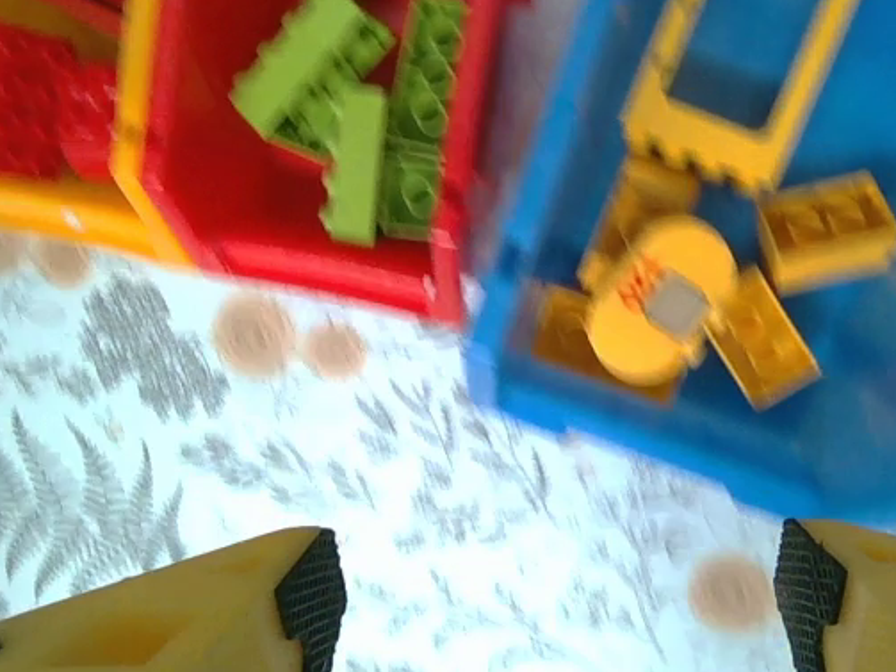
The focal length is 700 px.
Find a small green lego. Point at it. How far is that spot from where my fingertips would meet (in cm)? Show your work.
Where the fingertips would meet: at (559, 555), depth: about 9.3 cm
Small green lego: at (328, 45), depth: about 26.9 cm
Forward = object depth - fingertip depth = 26.9 - 9.3 = 17.6 cm
Right of the fingertips: about -8.7 cm
Down from the fingertips: about -13.0 cm
Straight-line distance = sqrt(forward^2 + right^2 + down^2) = sqrt(17.6^2 + (-8.7)^2 + (-13.0)^2) = 23.5 cm
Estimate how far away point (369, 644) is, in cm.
35.1
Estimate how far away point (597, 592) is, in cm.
33.5
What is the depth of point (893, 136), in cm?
29.3
